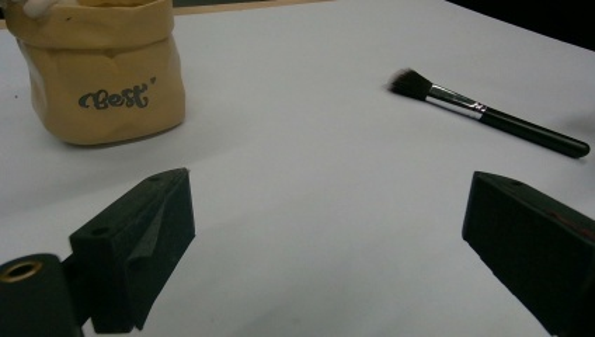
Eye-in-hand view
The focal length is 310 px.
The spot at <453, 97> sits 252 millimetres from the camera.
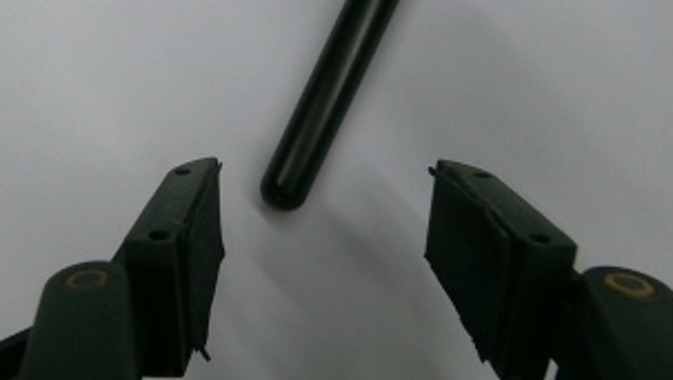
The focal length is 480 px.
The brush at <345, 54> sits 113 millimetres from the camera.
